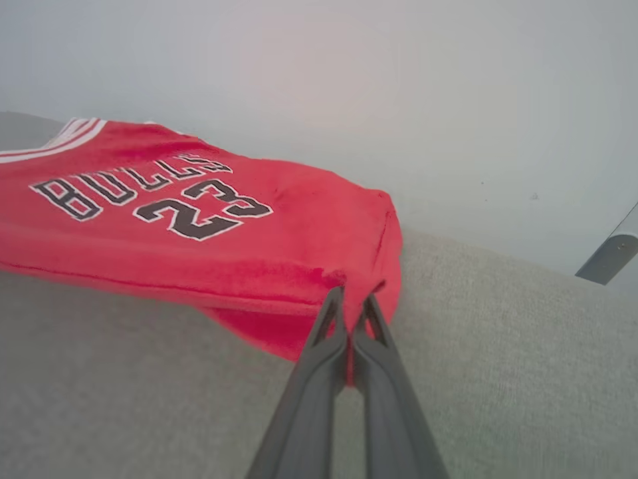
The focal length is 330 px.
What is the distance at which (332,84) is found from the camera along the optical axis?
0.39 meters

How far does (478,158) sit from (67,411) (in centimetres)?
42.8

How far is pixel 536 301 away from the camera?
0.25m

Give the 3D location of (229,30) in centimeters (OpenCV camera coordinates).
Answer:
(-10.6, -25.1, 40.1)

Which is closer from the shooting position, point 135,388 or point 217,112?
point 135,388

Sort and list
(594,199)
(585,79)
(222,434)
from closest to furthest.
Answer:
(222,434)
(585,79)
(594,199)

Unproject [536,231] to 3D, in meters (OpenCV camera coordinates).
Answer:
(0.291, -0.010, 0.415)

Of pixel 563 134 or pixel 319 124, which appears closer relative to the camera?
pixel 563 134

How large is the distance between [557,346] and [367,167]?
1.023 ft

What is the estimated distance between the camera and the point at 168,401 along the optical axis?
0.20 m

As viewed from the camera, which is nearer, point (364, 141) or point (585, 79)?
point (585, 79)

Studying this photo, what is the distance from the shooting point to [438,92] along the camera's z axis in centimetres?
34.7

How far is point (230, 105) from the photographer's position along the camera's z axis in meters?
0.48

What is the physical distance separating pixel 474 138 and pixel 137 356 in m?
0.38

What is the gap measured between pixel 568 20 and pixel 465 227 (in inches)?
10.41

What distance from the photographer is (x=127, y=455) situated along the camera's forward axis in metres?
0.18

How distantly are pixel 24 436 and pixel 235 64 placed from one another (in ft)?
1.36

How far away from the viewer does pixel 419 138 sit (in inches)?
15.47

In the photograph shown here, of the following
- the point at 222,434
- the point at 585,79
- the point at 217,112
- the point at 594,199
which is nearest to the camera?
the point at 222,434

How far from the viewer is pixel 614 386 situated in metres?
0.20

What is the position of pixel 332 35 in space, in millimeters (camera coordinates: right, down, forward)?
(15, -220, 354)

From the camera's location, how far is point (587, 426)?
183 millimetres

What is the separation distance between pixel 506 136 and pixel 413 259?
194mm
